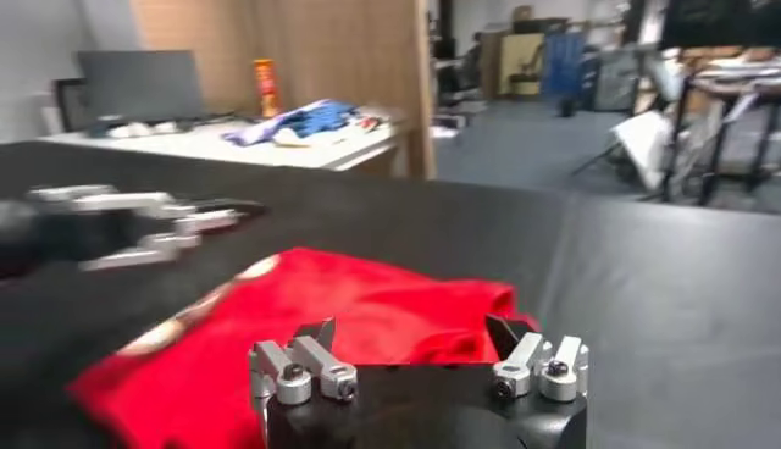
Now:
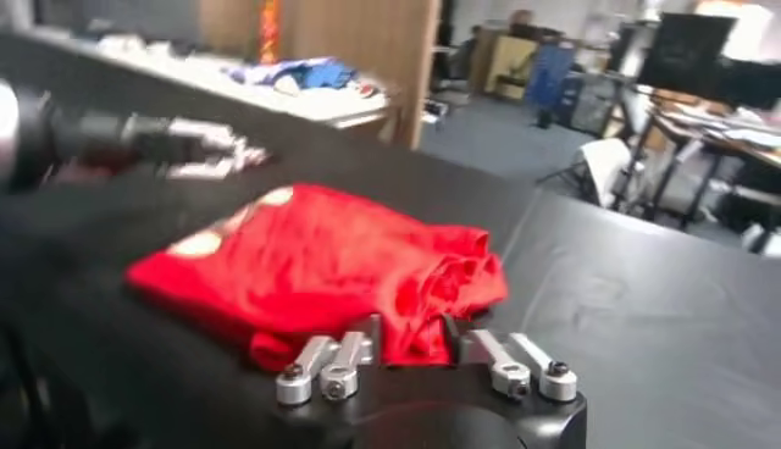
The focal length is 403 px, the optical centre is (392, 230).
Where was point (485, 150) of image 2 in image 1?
[511, 153]
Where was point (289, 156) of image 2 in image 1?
[279, 223]
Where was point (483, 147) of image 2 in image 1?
[509, 150]
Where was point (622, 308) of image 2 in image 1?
[720, 347]
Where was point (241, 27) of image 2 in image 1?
[240, 91]
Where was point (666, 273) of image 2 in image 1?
[767, 279]
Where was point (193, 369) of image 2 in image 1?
out of view
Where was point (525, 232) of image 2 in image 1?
[565, 260]
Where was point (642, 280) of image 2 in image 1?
[735, 296]
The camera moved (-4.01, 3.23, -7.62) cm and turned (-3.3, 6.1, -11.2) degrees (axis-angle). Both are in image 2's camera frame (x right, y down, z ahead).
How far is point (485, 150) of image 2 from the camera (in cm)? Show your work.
Match in image 1: (511, 153)
Lens distortion: small
Corrected for the turn = (511, 153) rotated by (3.3, -6.1, 11.2) degrees = (481, 151)
Disparity in x = 481 - 485 = -4 px, too small to triangulate
Depth by eye ≈ 372.2 cm
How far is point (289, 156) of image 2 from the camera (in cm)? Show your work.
Match in image 1: (279, 223)
Lens distortion: small
Corrected for the turn = (279, 223) rotated by (3.3, -6.1, 11.2) degrees = (237, 172)
Disparity in x = 237 - 289 = -52 px
Pixels from centre = 237 - 392 = -155 px
Depth = (focal length · move right - pixels from centre · move ahead) / disparity = (403 · (-4.01) - (-155) · (-7.62)) / (-52) = (-1616.03 - 1181.1) / (-52) = -2797.13 / (-52) = 53.8 cm
